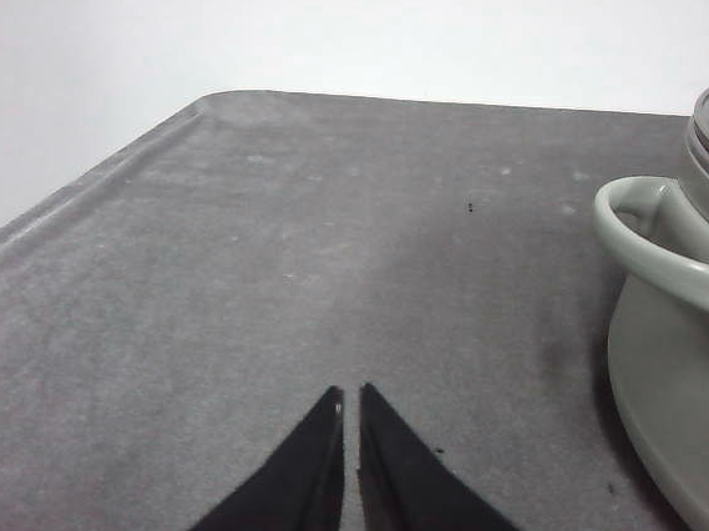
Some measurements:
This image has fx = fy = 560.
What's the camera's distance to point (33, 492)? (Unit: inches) 10 in or so.
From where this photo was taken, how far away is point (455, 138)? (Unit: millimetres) That's 620 mm.
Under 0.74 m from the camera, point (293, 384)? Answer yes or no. Yes
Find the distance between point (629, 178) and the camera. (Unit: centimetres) It's about 21 cm away.
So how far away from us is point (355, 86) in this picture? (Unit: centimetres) 73 cm from the camera.
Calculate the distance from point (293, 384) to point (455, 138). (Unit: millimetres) Straight line: 405 mm.
